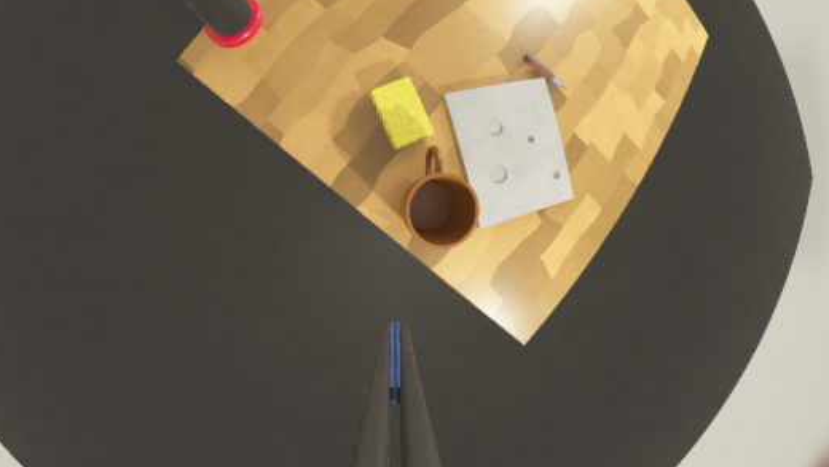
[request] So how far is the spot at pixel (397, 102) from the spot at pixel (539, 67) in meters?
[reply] 0.252
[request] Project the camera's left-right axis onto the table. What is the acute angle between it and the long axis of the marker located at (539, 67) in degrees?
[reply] 29
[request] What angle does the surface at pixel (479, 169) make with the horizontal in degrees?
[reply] 0
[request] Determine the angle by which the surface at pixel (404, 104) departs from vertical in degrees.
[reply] 90
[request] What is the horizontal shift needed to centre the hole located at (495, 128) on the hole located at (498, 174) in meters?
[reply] 0.071
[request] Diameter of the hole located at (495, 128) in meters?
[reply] 0.026
